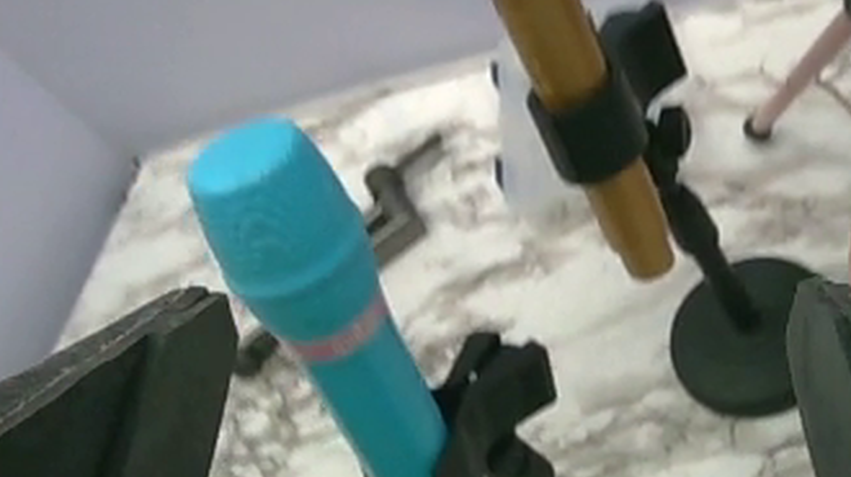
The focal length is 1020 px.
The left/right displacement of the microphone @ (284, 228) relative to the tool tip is 6.7 cm to the left.
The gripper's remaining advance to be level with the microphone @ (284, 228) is 9.1 cm.
